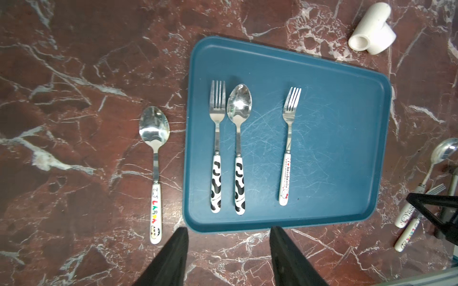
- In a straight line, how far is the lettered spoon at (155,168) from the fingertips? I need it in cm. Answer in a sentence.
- The lettered spoon at (155,168) sits 16.6 centimeters from the gripper's fingertips.
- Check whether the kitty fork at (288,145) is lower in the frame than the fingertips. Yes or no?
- No.
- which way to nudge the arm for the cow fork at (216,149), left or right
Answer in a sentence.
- Compared with the jaws, the cow fork at (216,149) is off to the left.
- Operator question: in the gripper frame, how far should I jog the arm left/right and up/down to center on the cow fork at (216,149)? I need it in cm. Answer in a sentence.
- The in-plane displacement from the gripper axis to the cow fork at (216,149) amounts to 1.8 centimeters to the left and 2.8 centimeters down.
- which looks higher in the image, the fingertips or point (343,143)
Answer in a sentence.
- In the image, point (343,143) appears higher than the fingertips.
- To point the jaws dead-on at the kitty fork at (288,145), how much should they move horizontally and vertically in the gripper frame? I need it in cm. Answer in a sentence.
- To center the kitty fork at (288,145) on the tool axis, the gripper moves 9.9 centimeters to the right and 3.6 centimeters down.
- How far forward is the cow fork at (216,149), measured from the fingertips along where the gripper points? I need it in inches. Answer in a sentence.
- Measured along the approach axis, the fingertips are short of the cow fork at (216,149) by 5.7 inches.
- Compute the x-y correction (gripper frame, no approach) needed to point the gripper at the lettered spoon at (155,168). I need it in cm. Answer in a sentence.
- In the tool frame, pointing the fingers straight at the lettered spoon at (155,168) calls for a shift of 10.2 centimeters to the left and 4.5 centimeters down.
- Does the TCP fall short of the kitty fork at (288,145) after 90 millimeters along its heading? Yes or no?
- yes
